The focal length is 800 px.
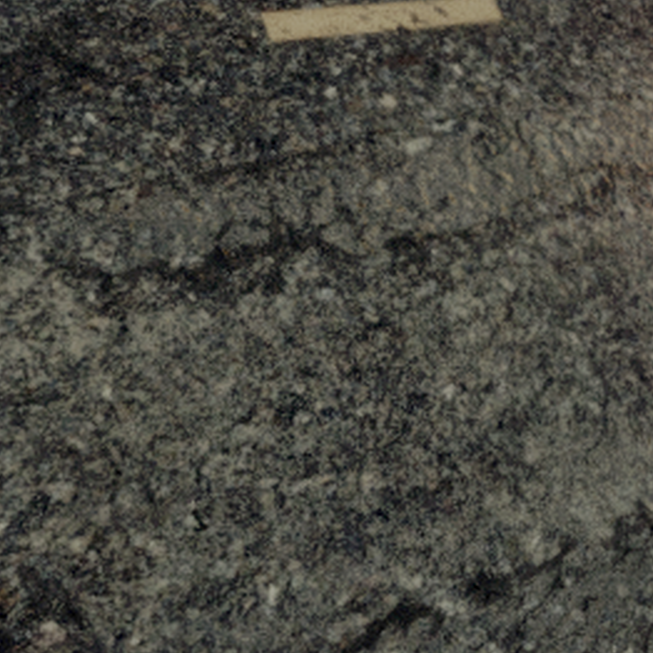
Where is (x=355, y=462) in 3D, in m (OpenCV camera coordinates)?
(0.14, 0.58, 3.51)

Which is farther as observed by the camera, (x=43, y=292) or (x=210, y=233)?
(x=210, y=233)

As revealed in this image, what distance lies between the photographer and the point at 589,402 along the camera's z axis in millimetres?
4005

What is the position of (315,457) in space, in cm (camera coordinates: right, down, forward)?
(-3, 54, 346)

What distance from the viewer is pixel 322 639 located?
10.8 feet

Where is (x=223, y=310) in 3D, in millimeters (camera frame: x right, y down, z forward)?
(-427, -82, 3500)

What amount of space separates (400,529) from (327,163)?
1.75m

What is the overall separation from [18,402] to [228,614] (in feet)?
3.70

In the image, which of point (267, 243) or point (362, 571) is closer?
point (362, 571)

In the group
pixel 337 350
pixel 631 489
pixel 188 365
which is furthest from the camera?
pixel 631 489

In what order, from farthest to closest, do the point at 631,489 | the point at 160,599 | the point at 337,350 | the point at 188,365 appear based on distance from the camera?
the point at 631,489
the point at 337,350
the point at 188,365
the point at 160,599

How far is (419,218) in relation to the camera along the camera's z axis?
156 inches

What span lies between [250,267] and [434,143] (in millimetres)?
1273

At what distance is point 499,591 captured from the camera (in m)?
3.58

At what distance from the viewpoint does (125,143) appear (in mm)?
3580

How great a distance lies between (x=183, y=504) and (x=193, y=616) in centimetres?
41

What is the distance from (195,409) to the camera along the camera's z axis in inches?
132

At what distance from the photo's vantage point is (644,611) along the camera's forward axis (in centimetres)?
381

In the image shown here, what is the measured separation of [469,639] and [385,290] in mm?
1581

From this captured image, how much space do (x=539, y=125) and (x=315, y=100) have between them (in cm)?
136

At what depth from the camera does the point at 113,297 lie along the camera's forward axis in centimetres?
337

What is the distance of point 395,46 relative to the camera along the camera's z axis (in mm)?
4240

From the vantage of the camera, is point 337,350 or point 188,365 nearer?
point 188,365
